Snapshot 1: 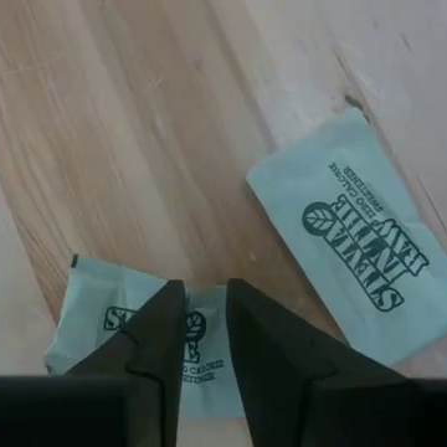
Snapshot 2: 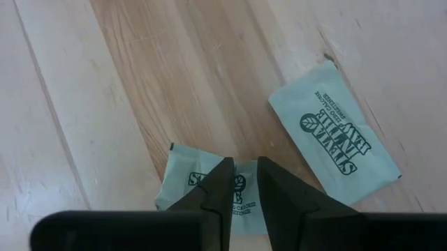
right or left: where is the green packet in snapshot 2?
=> right
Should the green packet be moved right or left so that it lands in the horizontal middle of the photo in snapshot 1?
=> left
